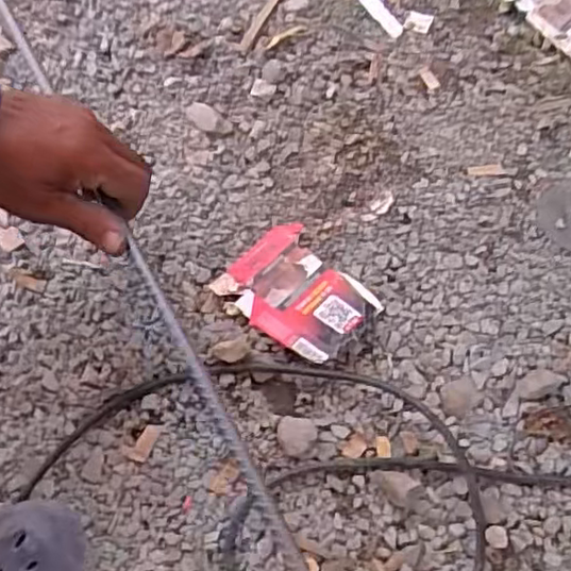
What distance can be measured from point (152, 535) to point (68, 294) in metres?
0.196

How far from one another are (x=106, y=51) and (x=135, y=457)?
38.6 cm

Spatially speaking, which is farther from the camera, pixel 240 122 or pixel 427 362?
pixel 240 122

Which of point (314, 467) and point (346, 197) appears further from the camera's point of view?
point (346, 197)

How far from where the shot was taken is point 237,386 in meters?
0.497

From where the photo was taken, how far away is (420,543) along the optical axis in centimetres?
43.5

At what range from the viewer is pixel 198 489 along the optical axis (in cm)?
46.5

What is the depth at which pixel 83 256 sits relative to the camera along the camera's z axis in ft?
1.802

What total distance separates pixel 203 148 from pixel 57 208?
19.6cm

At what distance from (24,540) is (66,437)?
3.87 inches

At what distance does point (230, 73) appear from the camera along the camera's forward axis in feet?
2.087

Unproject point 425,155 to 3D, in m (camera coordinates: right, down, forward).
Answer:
(0.119, -0.109, 0.584)

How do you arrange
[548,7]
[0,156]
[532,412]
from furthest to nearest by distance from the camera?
1. [548,7]
2. [532,412]
3. [0,156]

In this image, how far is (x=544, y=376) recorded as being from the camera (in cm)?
47.9

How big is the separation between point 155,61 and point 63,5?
0.389 feet

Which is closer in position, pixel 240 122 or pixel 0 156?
pixel 0 156

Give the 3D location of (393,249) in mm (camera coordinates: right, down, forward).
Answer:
(85, -28, 539)

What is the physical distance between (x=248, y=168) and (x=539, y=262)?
25.0 centimetres

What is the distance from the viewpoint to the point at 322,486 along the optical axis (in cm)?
46.4

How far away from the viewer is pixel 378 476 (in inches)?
18.13

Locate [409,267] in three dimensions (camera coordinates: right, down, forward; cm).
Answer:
(9.7, -1.4, 53.1)

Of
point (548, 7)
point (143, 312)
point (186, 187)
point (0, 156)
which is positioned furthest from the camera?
point (548, 7)

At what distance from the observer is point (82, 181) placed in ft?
1.398
